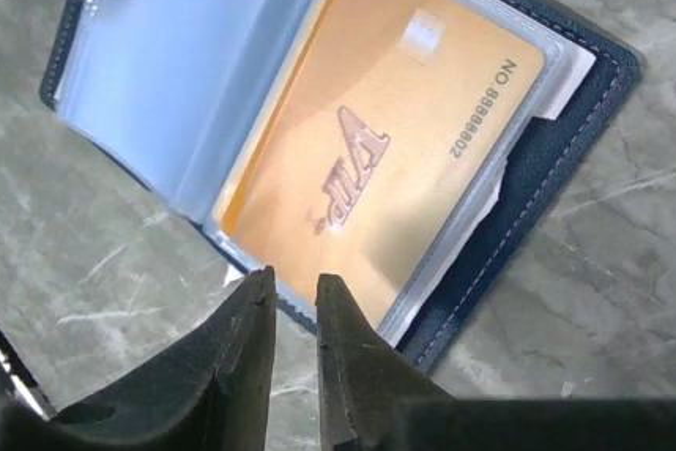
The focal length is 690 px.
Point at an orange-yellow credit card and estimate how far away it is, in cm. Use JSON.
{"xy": [407, 78], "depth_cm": 16.2}
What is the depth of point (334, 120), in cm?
17.2
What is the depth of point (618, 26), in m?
0.148
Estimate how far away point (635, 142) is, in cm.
15.0
